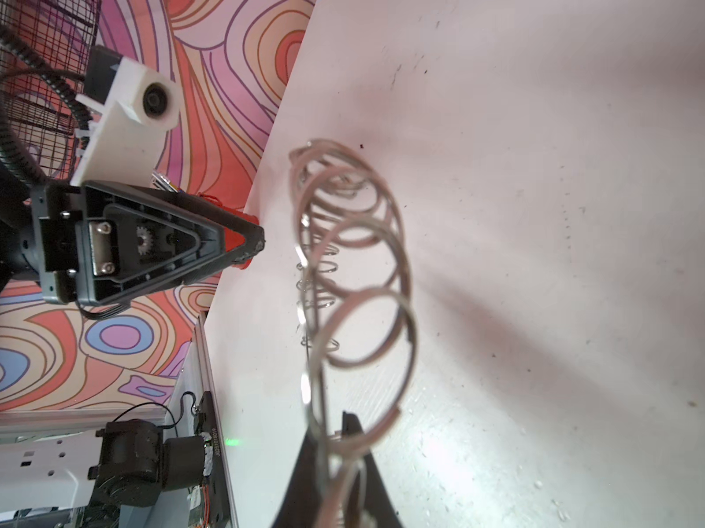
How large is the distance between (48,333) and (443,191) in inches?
28.99

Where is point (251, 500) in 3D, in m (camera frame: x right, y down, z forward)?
(-0.119, 0.258, 0.339)

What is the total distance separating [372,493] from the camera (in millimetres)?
64

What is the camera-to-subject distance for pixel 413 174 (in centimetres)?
24.9

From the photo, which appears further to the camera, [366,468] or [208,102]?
[208,102]

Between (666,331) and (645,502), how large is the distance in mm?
62

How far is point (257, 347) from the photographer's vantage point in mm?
405

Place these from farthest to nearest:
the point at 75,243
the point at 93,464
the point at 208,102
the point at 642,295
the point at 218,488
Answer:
the point at 208,102
the point at 218,488
the point at 93,464
the point at 75,243
the point at 642,295

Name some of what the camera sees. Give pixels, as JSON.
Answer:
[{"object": "key ring", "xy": [315, 320]}]

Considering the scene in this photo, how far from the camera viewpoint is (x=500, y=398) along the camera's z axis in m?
0.17

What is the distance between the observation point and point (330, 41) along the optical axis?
0.42 meters

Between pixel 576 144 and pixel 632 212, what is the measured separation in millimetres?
44

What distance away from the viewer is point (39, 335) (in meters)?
0.52

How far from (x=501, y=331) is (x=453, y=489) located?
90mm

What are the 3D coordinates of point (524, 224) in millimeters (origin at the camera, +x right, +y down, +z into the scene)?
(97, -21, 176)

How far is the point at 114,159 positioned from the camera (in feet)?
0.61

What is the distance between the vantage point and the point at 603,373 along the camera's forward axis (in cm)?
13.9

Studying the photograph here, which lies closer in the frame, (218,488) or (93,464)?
(93,464)
